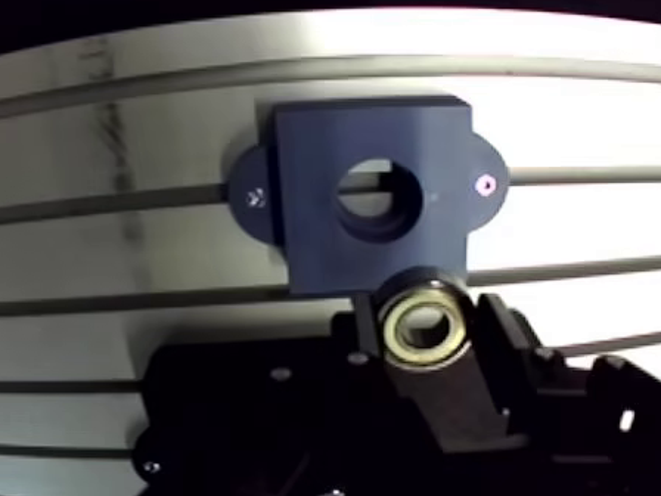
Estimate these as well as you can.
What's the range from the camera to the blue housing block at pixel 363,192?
Approx. 0.242m.

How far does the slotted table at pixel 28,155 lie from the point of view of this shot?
Approx. 0.224m.

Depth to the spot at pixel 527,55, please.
Approx. 0.225m.

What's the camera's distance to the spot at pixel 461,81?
Approx. 0.226m.

